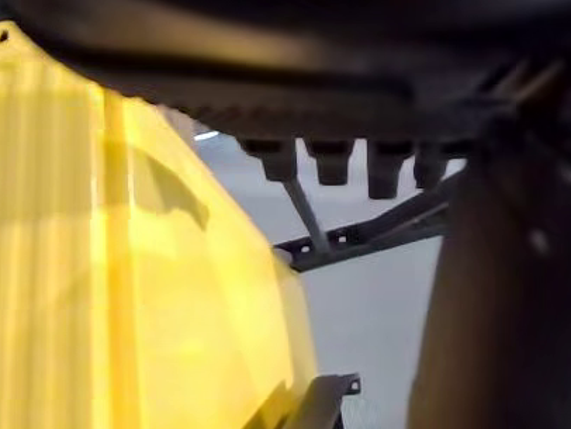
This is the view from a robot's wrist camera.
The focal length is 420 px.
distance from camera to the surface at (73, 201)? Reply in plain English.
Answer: From the viewpoint of this photo, the surface at (73, 201) is 13.9 centimetres away.
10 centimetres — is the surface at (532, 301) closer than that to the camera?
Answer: Yep
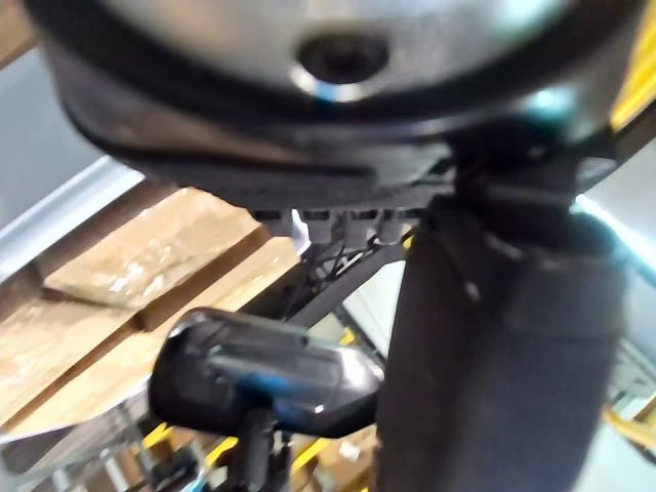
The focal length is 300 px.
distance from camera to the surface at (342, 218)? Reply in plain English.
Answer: From the viewpoint of this photo, the surface at (342, 218) is 10.8 centimetres away.
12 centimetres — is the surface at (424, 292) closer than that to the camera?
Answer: Yep
